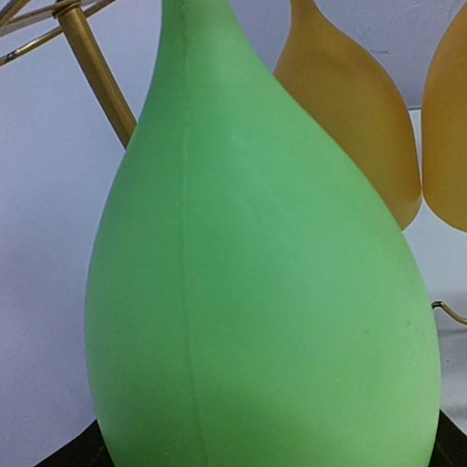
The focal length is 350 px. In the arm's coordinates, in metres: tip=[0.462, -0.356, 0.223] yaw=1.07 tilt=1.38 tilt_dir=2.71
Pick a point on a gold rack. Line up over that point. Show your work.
Gold rack: at (72, 10)
Going straight down, the gripper lands at: (274, 394)
Error right in the image ≈ -0.037 m
Error up in the image ≈ 0.084 m
Image right, in the arm's axes = (cos(yaw), sin(yaw)) = (cos(1.07), sin(1.07)) = (0.480, 0.877)
Image up, in the arm's axes = (-sin(yaw), cos(yaw)) = (-0.877, 0.480)
Move = error right · image right + error up · image up = -0.037 · (0.480, 0.877) + 0.084 · (-0.877, 0.480) = (-0.091, 0.008) m
Target = tip + move = (0.462, -0.356) + (-0.091, 0.008) = (0.371, -0.348) m
Length of the move = √((-0.091)² + 0.008²) = 0.091 m
Lined up to begin with (within 0.02 m)? 0.091 ≥ 0.02, so no
